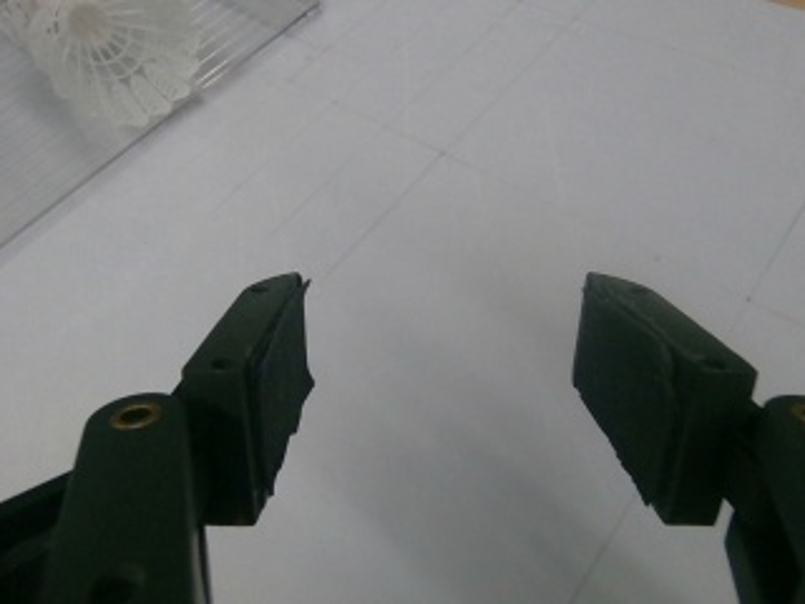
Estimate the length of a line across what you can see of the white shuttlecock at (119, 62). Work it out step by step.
Physical size ~ 7.8 cm
Opposite edges: (36, 62), (197, 62)
Size in the image = 197 - 36 = 161 px
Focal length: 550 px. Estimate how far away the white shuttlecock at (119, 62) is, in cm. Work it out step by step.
Distance = focal length * physical size / size in the image = 550 * 7.8 / 161 = 26.6 cm
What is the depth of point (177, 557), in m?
0.05
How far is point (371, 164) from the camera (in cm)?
22.2
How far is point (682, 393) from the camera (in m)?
0.07
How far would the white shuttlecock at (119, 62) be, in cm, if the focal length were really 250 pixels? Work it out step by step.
Distance = focal length * physical size / size in the image = 250 * 7.8 / 161 = 12.1 cm
